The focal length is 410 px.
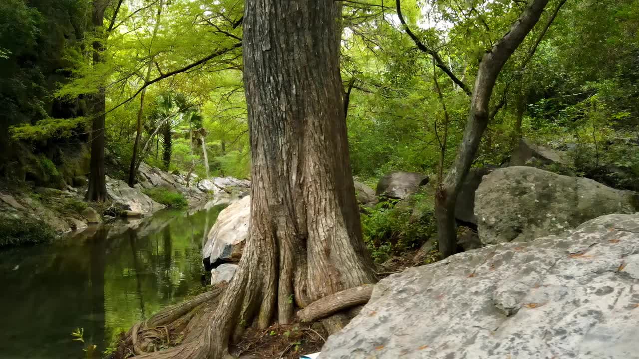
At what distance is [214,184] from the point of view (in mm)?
29969

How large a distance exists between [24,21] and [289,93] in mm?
10326

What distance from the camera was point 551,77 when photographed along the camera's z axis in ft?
21.9

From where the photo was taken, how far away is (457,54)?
543 centimetres

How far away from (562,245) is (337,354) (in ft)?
4.66

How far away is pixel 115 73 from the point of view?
335 inches

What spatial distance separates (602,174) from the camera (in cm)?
470

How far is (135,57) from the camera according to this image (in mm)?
7641

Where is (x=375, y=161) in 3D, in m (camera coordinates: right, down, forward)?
(2.15, -0.70, 15.76)

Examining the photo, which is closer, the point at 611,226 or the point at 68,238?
the point at 611,226

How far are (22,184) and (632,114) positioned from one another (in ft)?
49.2

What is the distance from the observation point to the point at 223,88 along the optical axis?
42.6ft

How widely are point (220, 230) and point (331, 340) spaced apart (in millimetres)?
5629

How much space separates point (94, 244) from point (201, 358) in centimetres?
864

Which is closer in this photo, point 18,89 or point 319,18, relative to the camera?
point 319,18

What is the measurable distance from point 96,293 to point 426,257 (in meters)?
5.15

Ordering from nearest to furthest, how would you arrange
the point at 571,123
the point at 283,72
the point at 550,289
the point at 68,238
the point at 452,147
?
the point at 550,289 → the point at 283,72 → the point at 571,123 → the point at 452,147 → the point at 68,238

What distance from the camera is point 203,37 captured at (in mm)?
7336

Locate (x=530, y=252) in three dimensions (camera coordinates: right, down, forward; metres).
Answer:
(1.23, 0.42, 2.37)

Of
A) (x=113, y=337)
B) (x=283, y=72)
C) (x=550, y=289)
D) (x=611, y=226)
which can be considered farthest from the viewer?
(x=113, y=337)

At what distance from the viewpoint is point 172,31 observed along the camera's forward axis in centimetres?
776

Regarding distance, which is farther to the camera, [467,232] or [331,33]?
[467,232]

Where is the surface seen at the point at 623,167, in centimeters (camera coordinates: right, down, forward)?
(343, -13, 460)
